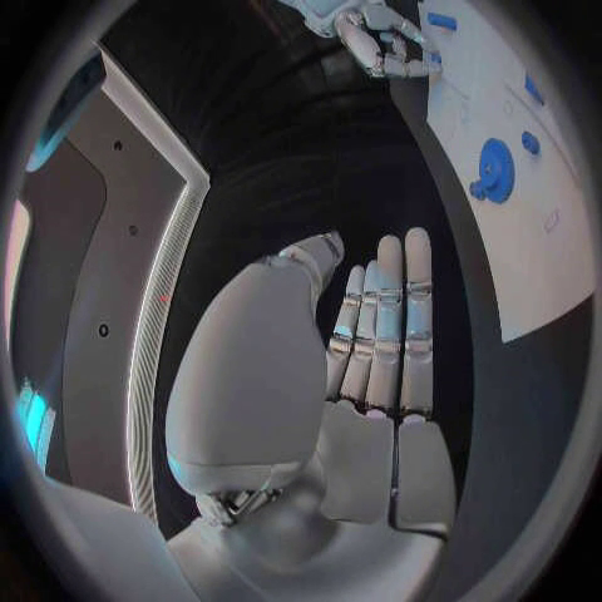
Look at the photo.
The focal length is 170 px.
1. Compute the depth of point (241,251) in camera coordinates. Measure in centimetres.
The depth is 88.5 centimeters.
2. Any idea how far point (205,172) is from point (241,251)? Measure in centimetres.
About 116.7 centimeters.
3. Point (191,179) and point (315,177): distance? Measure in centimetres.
128.4 centimeters or so.
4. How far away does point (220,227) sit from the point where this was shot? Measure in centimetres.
I'd say 108.2 centimeters.
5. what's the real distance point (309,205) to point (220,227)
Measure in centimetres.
Close to 70.3 centimeters.
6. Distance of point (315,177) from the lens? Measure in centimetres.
That's 77.9 centimeters.
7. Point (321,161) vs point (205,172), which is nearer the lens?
Point (321,161) is closer to the camera.
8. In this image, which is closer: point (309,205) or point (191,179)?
It's point (309,205).
